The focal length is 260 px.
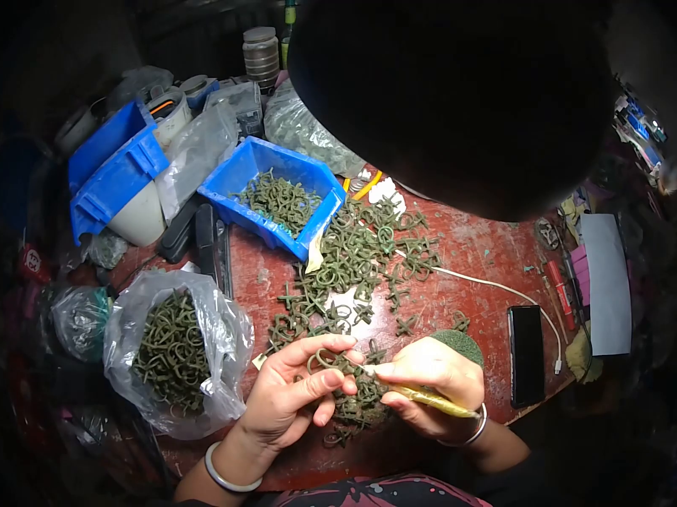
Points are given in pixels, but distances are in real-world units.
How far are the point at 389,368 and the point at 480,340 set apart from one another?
0.23 m

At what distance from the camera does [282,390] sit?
19.1 cm

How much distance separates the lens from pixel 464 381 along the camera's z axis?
15.9 centimetres

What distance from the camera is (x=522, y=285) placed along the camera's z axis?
36.4cm

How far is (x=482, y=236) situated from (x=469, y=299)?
0.12 meters

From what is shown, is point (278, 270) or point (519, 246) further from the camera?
point (519, 246)

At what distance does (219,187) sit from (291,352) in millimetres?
259

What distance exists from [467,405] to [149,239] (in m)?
0.48

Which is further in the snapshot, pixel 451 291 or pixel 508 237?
pixel 508 237

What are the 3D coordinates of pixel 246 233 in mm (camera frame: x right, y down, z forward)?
(-140, -31, 380)

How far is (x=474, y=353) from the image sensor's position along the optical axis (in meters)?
0.30

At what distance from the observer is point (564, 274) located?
1.216 ft

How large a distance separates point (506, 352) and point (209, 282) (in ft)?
1.35

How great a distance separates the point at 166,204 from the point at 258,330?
24.7cm

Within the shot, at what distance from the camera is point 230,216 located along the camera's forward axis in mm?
366

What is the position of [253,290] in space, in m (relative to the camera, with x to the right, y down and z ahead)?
(-0.118, 0.050, 0.345)

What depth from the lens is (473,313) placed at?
0.34 m

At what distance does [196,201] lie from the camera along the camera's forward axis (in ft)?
1.17

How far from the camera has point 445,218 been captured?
1.349 ft

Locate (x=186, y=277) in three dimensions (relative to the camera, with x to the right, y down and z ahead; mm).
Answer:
(-156, 22, 233)
